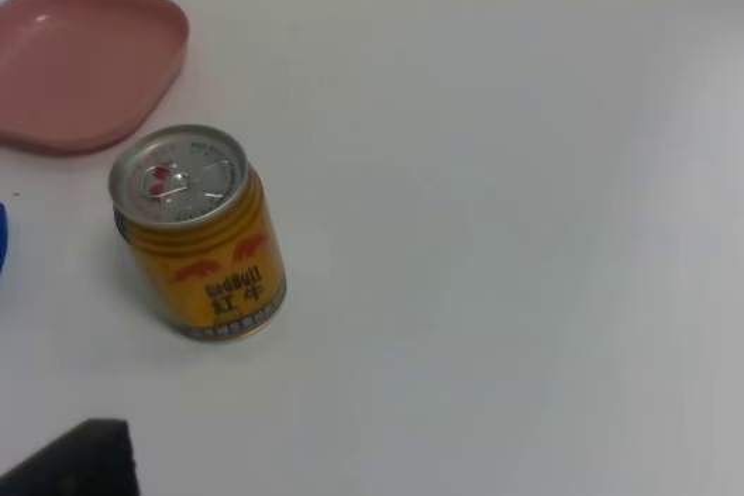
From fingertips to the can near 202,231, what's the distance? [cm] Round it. 28cm.
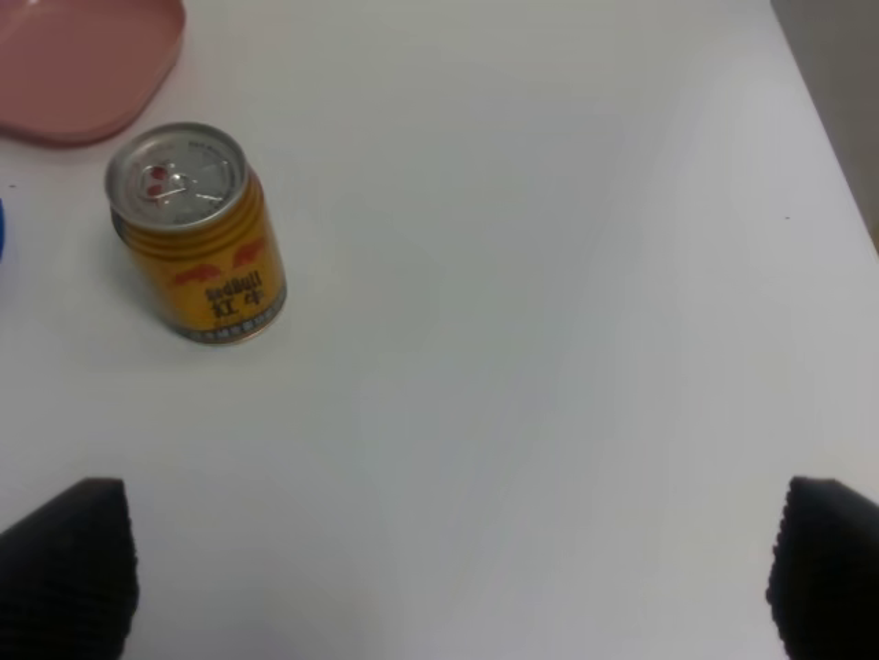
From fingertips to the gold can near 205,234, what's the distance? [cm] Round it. 26cm.
